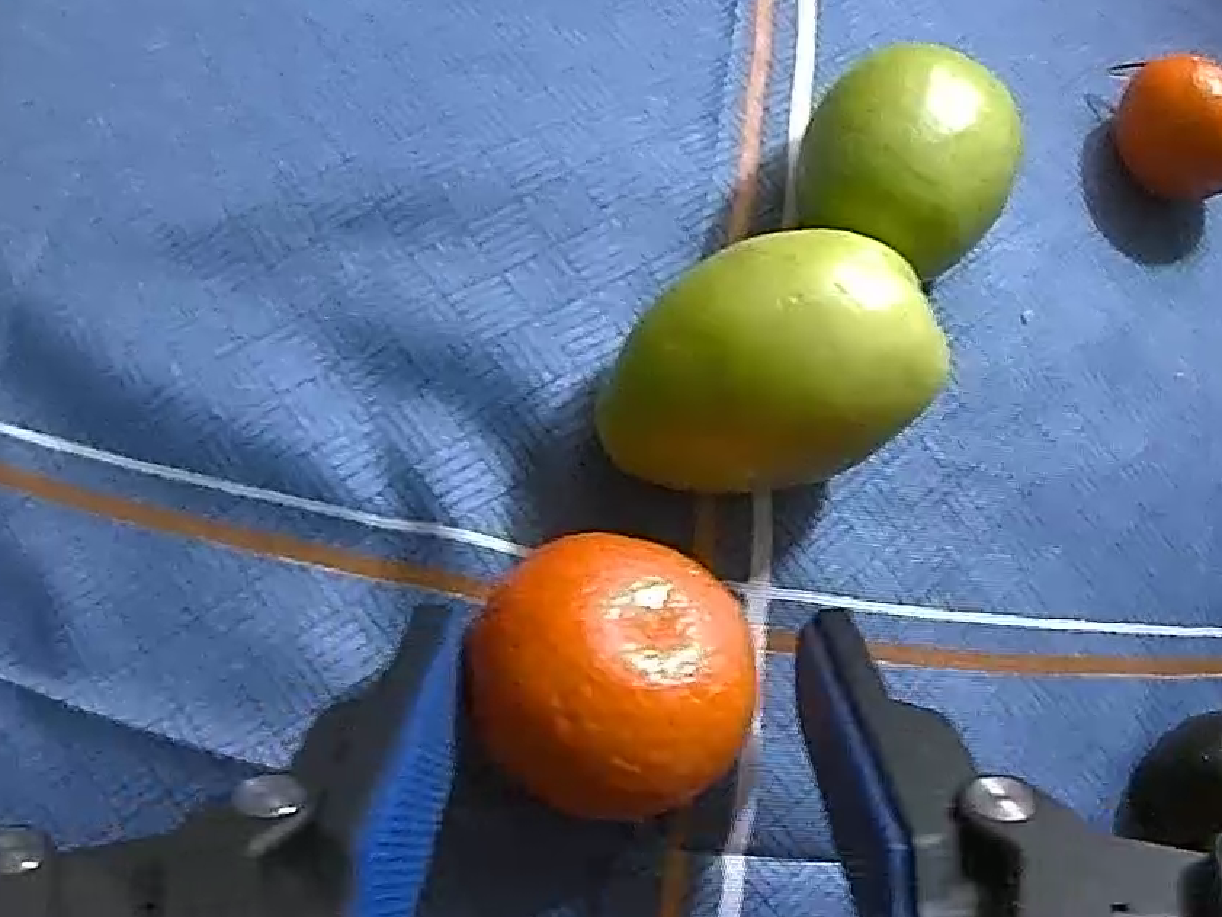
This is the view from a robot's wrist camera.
Which one is closer to the lens, the orange @ 612,656 or the dark round fruit @ 1193,788, in this image? The orange.
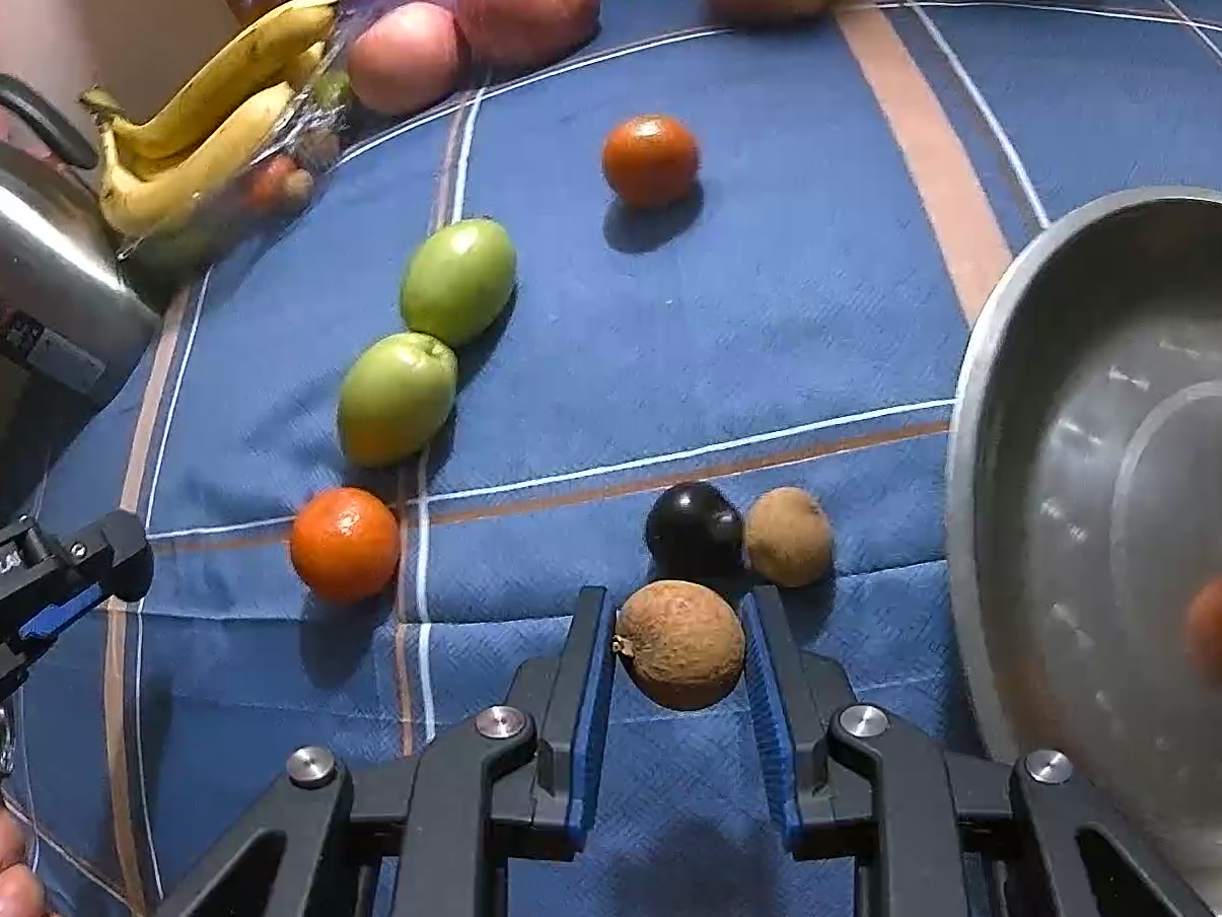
Which one is closer to the lens, the metal bowl @ 1183,401 or the brown fuzzy fruit @ 676,638, in this image? The brown fuzzy fruit.
